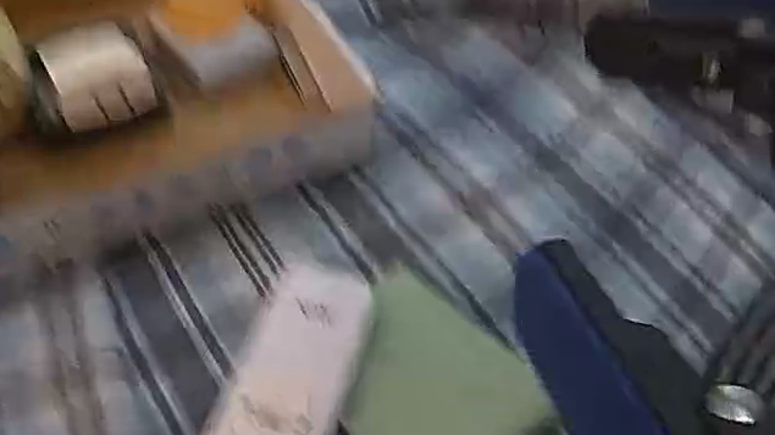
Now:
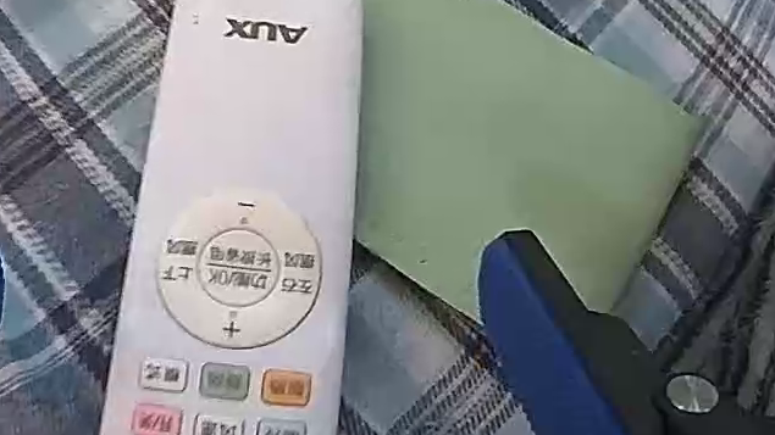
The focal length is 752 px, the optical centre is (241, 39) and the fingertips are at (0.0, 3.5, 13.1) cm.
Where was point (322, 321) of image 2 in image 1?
out of view
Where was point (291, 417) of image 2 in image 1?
out of view
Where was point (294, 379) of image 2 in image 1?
out of view
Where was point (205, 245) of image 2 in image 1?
[257, 405]
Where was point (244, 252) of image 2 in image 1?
[276, 412]
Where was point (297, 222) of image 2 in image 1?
[306, 403]
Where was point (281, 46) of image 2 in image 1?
[323, 319]
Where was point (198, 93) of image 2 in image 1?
[272, 333]
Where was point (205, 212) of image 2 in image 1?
[261, 389]
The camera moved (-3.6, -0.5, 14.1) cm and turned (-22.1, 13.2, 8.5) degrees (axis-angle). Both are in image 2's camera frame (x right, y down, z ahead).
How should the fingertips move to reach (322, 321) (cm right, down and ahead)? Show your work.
Same point in image 1: out of view, so can't triangulate
Depth by eye ≈ 12.4 cm
Right of the camera ≈ 1.4 cm
Down from the camera ≈ 4.9 cm
From the fingertips = (right, down, depth) − fingertips = (1.4, 4.9, 12.4) − (0.0, 3.5, 13.1) = (1.4, 1.4, -0.7) cm
Would closing now pinch that exact spot? maybe
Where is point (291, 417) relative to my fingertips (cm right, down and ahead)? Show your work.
Same point in image 1: out of view, so can't triangulate
Depth by eye ≈ 11.5 cm
Right of the camera ≈ 0.8 cm
Down from the camera ≈ 6.4 cm
From the fingertips = (right, down, depth) − fingertips = (0.8, 6.4, 11.5) − (0.0, 3.5, 13.1) = (0.8, 2.9, -1.6) cm
Would closing now pinch that exact spot? no
